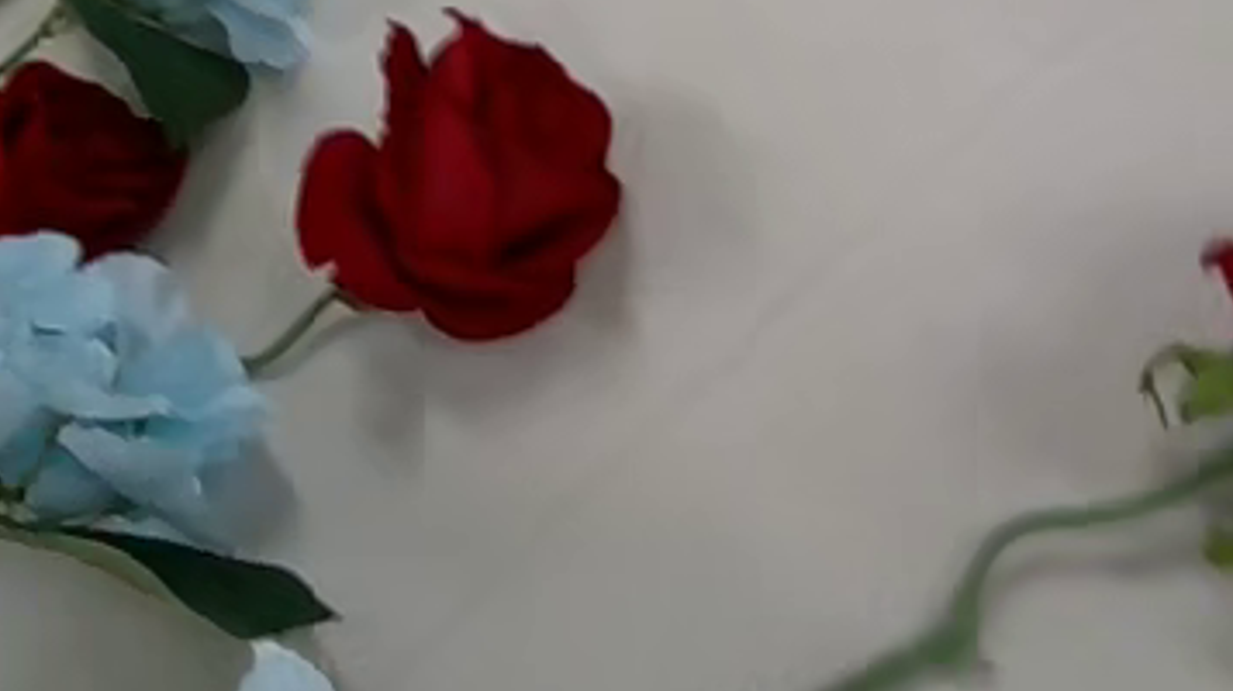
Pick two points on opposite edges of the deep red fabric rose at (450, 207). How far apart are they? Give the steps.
Physical span ≈ 8.4 cm
Edges: (391, 308), (544, 50)
Span in the image = √((544 - 391)² + (308 - 50)²) = 300 px
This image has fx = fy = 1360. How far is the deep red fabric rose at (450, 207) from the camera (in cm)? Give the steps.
Distance = focal length · physical span / span in the image = 1360 · 8.4 / 300 = 38.1 cm
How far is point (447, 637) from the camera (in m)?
0.343
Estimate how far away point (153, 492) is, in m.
0.351
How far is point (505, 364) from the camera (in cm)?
38.3
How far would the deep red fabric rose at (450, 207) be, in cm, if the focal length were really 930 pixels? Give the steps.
Distance = focal length · physical span / span in the image = 930 · 8.4 / 300 = 26.0 cm
